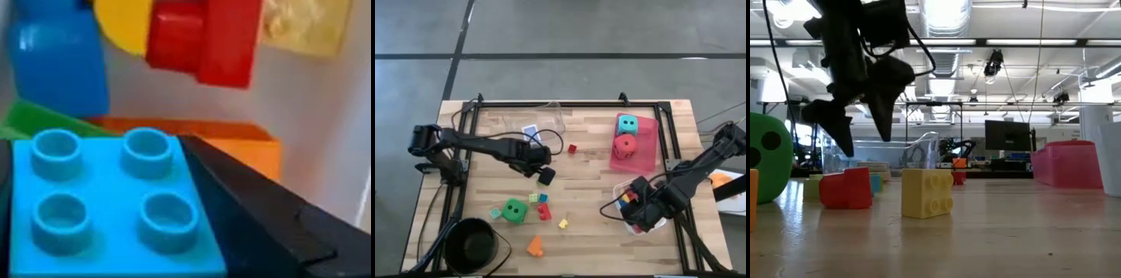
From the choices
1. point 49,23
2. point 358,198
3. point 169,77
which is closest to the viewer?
point 49,23

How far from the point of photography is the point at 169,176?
9.5 centimetres

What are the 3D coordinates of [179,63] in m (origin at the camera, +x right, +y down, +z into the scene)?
(-0.002, -0.027, 0.197)

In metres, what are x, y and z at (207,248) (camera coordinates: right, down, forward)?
(0.003, 0.017, 0.087)

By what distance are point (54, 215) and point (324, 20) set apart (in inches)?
6.52

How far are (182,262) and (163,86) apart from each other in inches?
5.98

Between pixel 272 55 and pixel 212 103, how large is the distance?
3.1 cm

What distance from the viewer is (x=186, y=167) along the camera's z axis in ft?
0.32

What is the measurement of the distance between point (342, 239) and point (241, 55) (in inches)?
5.02

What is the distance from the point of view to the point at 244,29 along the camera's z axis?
0.19 metres

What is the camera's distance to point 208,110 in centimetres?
23.2

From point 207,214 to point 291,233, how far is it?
0.74 inches

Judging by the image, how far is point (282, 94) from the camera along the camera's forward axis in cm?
23.6

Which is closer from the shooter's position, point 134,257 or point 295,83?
point 134,257

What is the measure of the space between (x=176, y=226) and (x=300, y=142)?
0.558ft

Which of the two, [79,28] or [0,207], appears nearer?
[0,207]

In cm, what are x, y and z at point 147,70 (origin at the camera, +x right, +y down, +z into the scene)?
(-1.6, -2.9, 22.4)

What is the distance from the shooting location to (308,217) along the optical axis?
0.08 meters

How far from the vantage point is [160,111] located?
0.751 feet

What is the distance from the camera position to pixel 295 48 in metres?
0.22

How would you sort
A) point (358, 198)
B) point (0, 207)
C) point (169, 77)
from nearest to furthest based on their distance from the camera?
1. point (0, 207)
2. point (169, 77)
3. point (358, 198)

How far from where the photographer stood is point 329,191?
0.25 m

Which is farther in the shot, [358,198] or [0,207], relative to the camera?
[358,198]
